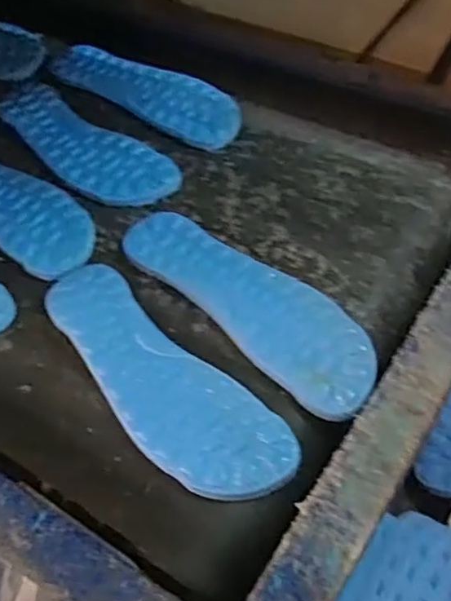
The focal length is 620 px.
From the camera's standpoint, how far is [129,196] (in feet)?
1.95

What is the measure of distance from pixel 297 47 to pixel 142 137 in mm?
243

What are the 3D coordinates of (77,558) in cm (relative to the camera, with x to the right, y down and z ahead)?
(-9.4, 16.4, 37.7)

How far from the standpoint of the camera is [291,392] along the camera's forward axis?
0.45 m

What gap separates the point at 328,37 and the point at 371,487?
0.53 m

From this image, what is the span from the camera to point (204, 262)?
1.731 ft

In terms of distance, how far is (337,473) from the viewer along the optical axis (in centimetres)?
40.3

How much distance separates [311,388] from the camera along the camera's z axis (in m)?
0.45

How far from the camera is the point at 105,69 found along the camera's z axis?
0.72 metres

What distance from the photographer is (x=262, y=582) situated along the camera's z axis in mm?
363

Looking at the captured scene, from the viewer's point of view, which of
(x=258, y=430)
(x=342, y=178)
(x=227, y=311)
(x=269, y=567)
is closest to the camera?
(x=269, y=567)

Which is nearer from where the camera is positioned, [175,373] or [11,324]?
[175,373]

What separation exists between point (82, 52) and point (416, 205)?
0.43 meters

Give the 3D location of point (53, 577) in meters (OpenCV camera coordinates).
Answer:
(-0.108, 0.174, 0.371)

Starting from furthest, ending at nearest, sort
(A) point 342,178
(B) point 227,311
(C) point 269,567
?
(A) point 342,178, (B) point 227,311, (C) point 269,567

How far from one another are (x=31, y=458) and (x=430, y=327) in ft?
1.02

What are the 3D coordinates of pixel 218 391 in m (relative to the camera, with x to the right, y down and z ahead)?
(-0.005, 0.067, 0.445)

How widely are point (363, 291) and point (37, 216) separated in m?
0.30

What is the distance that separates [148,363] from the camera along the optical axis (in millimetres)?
467

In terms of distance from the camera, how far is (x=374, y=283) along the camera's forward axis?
51.5cm

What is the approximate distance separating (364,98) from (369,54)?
49mm

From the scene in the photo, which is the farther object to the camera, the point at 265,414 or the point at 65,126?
the point at 65,126

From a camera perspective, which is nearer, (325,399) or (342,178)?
(325,399)
